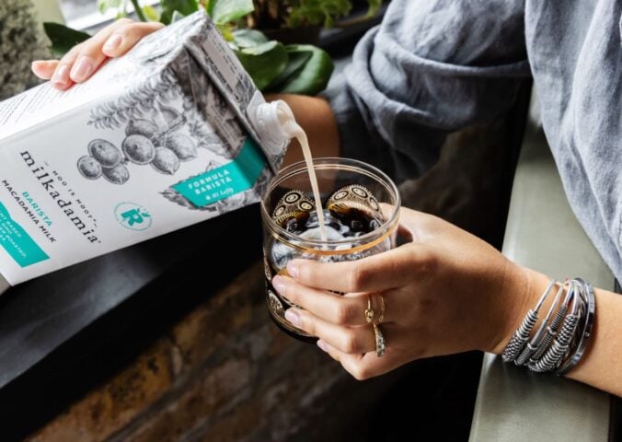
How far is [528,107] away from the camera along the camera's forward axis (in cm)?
90

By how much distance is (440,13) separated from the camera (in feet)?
2.29

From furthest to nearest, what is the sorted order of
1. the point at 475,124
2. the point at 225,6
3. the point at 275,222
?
the point at 475,124, the point at 225,6, the point at 275,222

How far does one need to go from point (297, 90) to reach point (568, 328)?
395 mm

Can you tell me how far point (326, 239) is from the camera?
1.69 feet

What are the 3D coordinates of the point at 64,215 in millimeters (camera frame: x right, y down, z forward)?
(-190, -5, 483)

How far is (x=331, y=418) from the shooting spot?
1.10 metres

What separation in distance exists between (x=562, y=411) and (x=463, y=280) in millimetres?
134

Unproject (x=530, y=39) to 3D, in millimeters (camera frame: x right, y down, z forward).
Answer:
(223, -185, 637)

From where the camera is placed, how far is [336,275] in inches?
17.9

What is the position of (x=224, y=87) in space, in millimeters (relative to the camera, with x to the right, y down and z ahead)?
(-59, -92, 428)

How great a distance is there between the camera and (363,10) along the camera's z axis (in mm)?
1085

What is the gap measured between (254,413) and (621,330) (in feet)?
1.83

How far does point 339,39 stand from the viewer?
997mm

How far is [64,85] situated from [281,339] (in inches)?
21.3

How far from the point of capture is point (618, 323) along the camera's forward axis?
0.54 meters

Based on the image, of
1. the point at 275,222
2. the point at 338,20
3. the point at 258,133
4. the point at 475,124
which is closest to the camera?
the point at 258,133

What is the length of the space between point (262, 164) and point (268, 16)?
47cm

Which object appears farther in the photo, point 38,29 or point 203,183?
point 38,29

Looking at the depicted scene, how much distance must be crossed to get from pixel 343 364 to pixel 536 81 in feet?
1.19

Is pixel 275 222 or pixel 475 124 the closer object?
pixel 275 222

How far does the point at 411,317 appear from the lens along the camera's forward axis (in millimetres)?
515

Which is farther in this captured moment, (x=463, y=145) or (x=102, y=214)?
(x=463, y=145)
